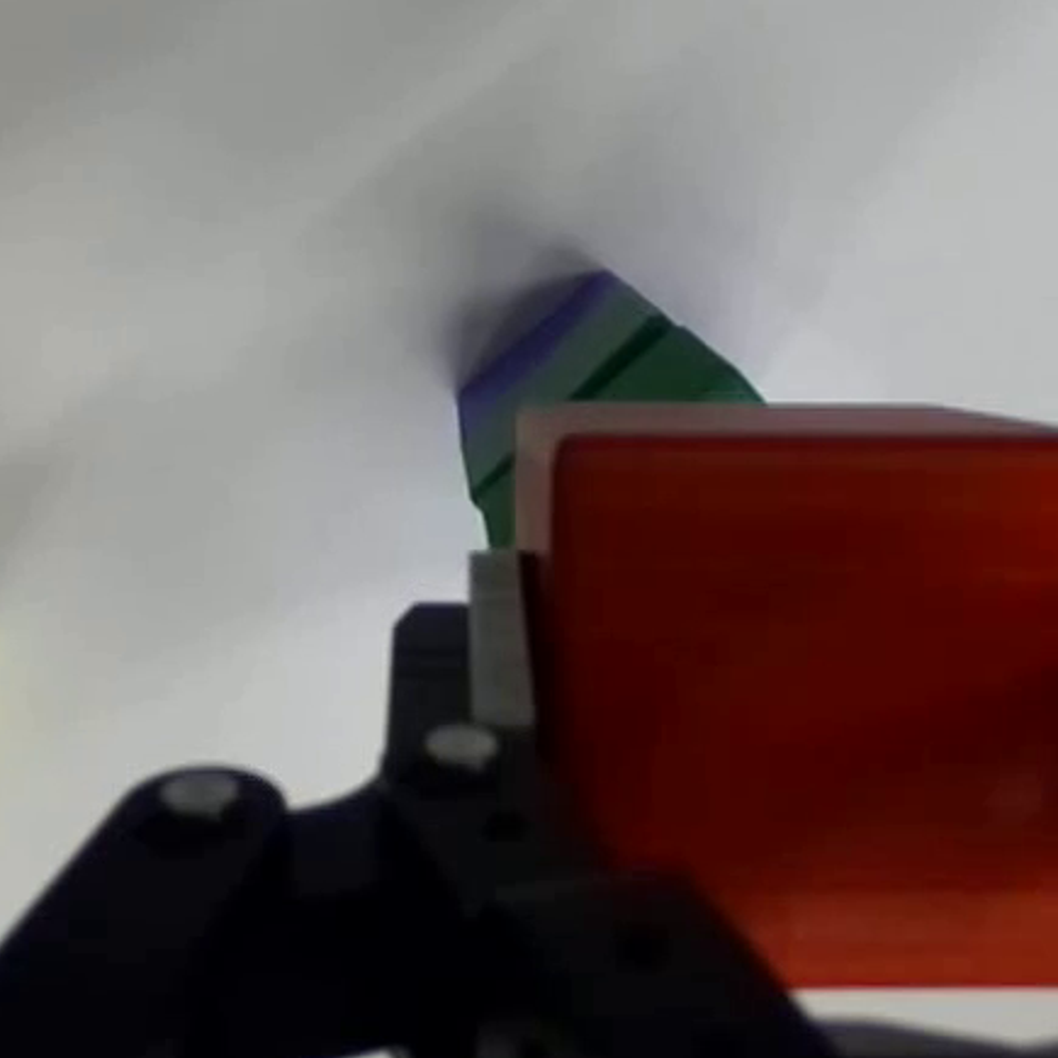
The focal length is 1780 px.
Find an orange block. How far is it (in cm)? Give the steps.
Position in the image: (840, 699)
Endpoints: (824, 414), (824, 988)
Span in pixels = 988 − 414 = 574 px
True span ≈ 5.0 cm
Distance from the camera = focal length × true span ÷ span in pixels = 1780 × 5.0 ÷ 574 = 15.5 cm
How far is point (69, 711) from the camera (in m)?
0.43
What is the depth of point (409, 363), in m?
0.41
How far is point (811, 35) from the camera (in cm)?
40.3
